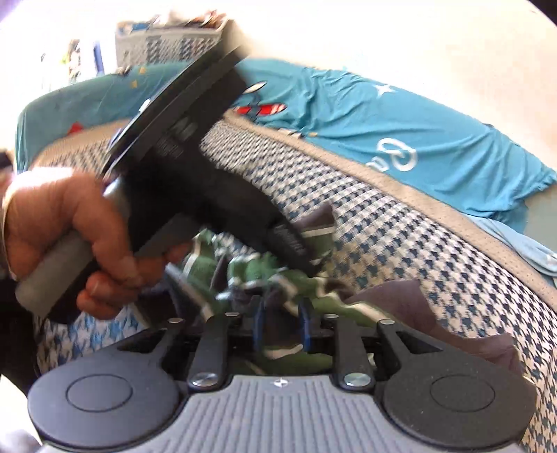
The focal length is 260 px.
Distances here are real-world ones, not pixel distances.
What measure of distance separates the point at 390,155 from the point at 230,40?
67.3 centimetres

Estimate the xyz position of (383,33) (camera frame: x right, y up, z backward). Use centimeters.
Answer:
(21.4, 42.9, -37.5)

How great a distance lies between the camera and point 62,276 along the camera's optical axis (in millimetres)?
96

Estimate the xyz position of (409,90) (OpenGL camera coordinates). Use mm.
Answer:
(257, 299, -403)

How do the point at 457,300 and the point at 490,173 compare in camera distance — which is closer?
the point at 457,300

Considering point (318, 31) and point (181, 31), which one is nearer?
point (318, 31)

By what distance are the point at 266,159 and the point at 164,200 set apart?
1.111 feet

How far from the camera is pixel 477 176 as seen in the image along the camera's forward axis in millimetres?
305

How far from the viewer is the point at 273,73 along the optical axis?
0.519 meters

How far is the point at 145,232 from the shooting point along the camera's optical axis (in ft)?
0.425

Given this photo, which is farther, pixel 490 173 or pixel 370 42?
pixel 370 42

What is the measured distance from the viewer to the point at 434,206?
349 millimetres

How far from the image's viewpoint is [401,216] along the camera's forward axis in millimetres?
341

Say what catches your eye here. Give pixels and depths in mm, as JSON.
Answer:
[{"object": "patterned basket", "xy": [167, 38], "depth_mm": 547}]

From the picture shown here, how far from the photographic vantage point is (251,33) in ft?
1.938

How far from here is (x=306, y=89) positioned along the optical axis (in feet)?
1.539

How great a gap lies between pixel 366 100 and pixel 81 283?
0.485m

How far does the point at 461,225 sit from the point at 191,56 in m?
0.871
